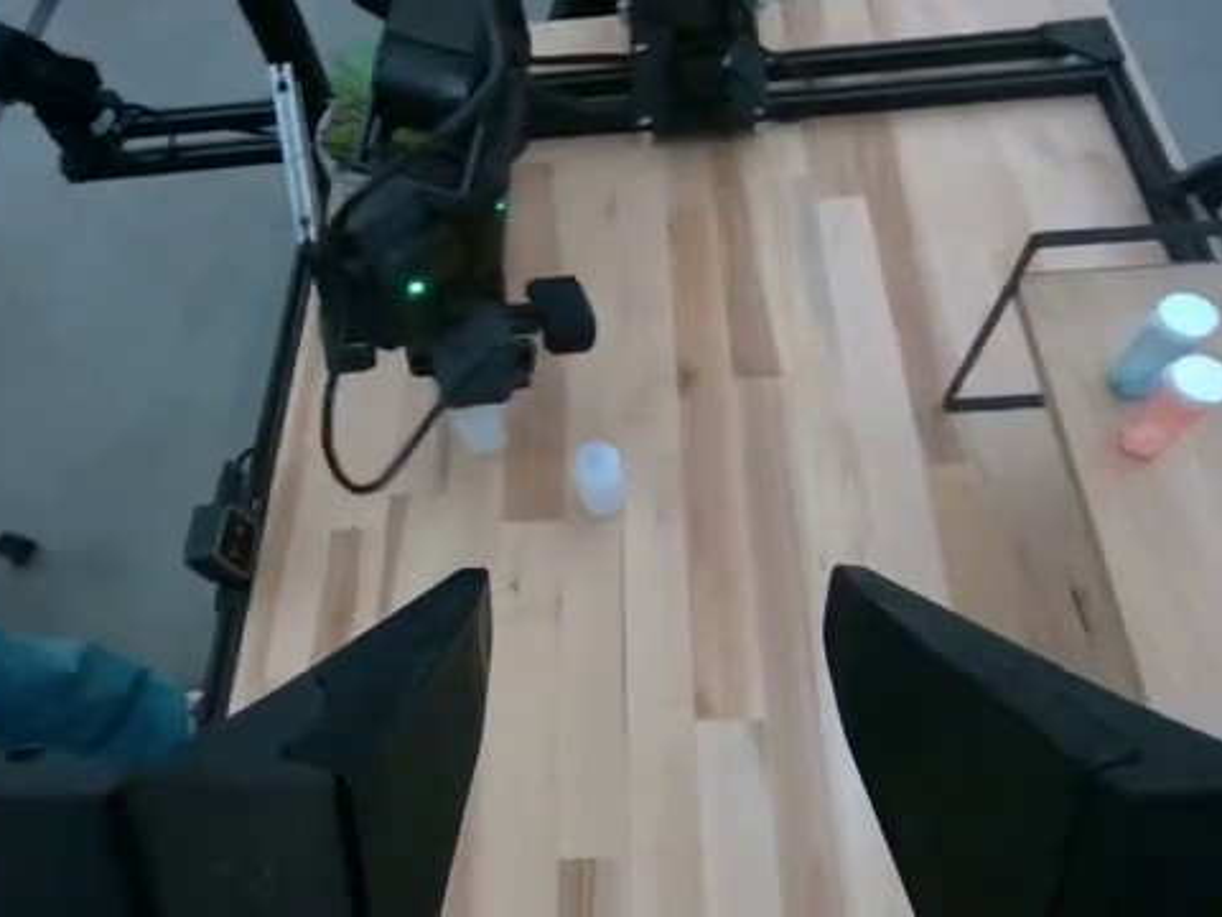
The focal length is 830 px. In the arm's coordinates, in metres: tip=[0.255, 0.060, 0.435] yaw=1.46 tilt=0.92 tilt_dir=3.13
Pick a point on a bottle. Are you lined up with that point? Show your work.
Bottle: pixel (1182, 319)
Going straight down, the gripper lands at: (705, 892)
Error right in the image ~ 0.250 m
Error up in the image ~ 0.228 m
Image right, in the arm's axes = (cos(yaw), sin(yaw)) = (cos(1.46), sin(1.46)) = (0.111, 0.994)
Image up, in the arm's axes = (-sin(yaw), cos(yaw)) = (-0.994, 0.111)
Move = error right * image right + error up * image up = 0.250 * (0.111, 0.994) + 0.228 * (-0.994, 0.111) = (-0.199, 0.274) m
Target = tip + move = (0.255, 0.060) + (-0.199, 0.274) = (0.056, 0.334) m
Distance to move = sqrt((-0.199)**2 + 0.274**2) = 0.339 m
Lined up (within 0.02 m)? 0.339 >= 0.02, so no
